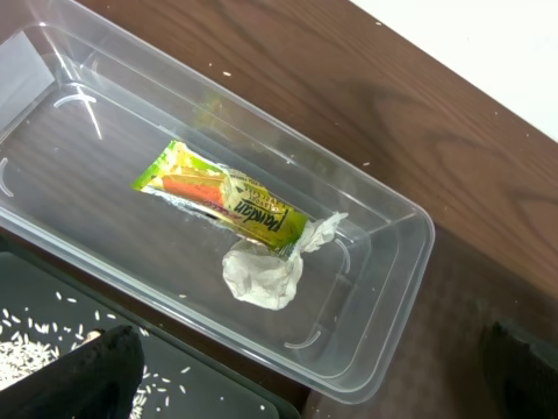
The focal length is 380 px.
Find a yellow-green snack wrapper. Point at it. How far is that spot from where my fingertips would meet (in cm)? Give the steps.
Where the fingertips would meet: at (304, 344), depth ≈ 9.5 cm
Yellow-green snack wrapper: at (219, 192), depth ≈ 30.0 cm
Forward = object depth − fingertip depth = 30.0 − 9.5 = 20.5 cm
Right of the fingertips ≈ -7.0 cm
Down from the fingertips ≈ -4.8 cm
Total distance = √(forward² + right² + down²) = √(20.5² + (-7.0)² + (-4.8)²) = 22.2 cm
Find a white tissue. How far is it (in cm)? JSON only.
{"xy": [263, 277], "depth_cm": 28.5}
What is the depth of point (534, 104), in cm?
43.0
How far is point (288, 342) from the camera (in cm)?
30.7
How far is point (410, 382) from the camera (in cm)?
32.7
